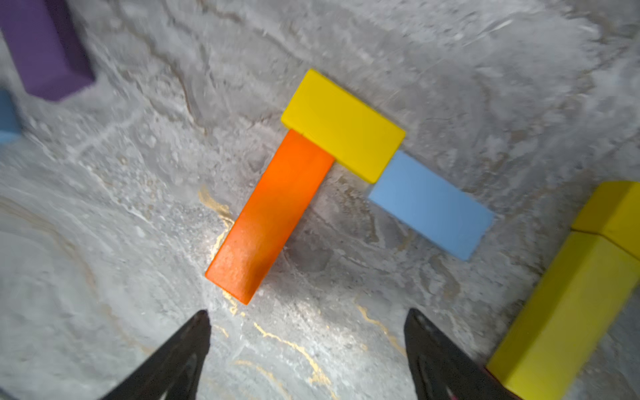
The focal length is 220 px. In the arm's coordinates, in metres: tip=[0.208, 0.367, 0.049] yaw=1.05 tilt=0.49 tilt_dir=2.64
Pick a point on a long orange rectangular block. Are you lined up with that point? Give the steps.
Long orange rectangular block: at (273, 214)
Spot straight below the gripper: (312, 287)
Offset right in the image ~ -0.021 m
Offset up in the image ~ 0.042 m
Image right, in the arm's axes = (cos(yaw), sin(yaw)) = (cos(1.05), sin(1.05)) = (0.498, 0.867)
Image up, in the arm's axes = (-sin(yaw), cos(yaw)) = (-0.867, 0.498)
Move = offset right * image right + offset up * image up = -0.021 * (0.498, 0.867) + 0.042 * (-0.867, 0.498) = (-0.047, 0.003) m
Goal = tip + move = (0.208, 0.367) + (-0.047, 0.003) = (0.161, 0.370) m
Length of the move = sqrt((-0.047)**2 + 0.003**2) = 0.047 m
Lined up (within 0.02 m)? 0.047 >= 0.02, so no
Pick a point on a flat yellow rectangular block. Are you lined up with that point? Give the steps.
Flat yellow rectangular block: at (342, 124)
Spot straight below the gripper: (312, 287)
Offset right in the image ~ 0.015 m
Offset up in the image ~ 0.086 m
Image right, in the arm's axes = (cos(yaw), sin(yaw)) = (cos(1.05), sin(1.05)) = (0.498, 0.867)
Image up, in the arm's axes = (-sin(yaw), cos(yaw)) = (-0.867, 0.498)
Move = offset right * image right + offset up * image up = 0.015 * (0.498, 0.867) + 0.086 * (-0.867, 0.498) = (-0.067, 0.056) m
Goal = tip + move = (0.208, 0.367) + (-0.067, 0.056) = (0.141, 0.423) m
Length of the move = sqrt((-0.067)**2 + 0.056**2) = 0.087 m
Lined up (within 0.02 m)? 0.087 >= 0.02, so no
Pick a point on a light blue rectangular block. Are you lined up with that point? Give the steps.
Light blue rectangular block: at (431, 204)
Spot straight below the gripper: (312, 287)
Offset right in the image ~ 0.062 m
Offset up in the image ~ 0.047 m
Image right, in the arm's axes = (cos(yaw), sin(yaw)) = (cos(1.05), sin(1.05)) = (0.498, 0.867)
Image up, in the arm's axes = (-sin(yaw), cos(yaw)) = (-0.867, 0.498)
Move = offset right * image right + offset up * image up = 0.062 * (0.498, 0.867) + 0.047 * (-0.867, 0.498) = (-0.010, 0.077) m
Goal = tip + move = (0.208, 0.367) + (-0.010, 0.077) = (0.198, 0.444) m
Length of the move = sqrt((-0.010)**2 + 0.077**2) = 0.078 m
Lined up (within 0.02 m)? 0.078 >= 0.02, so no
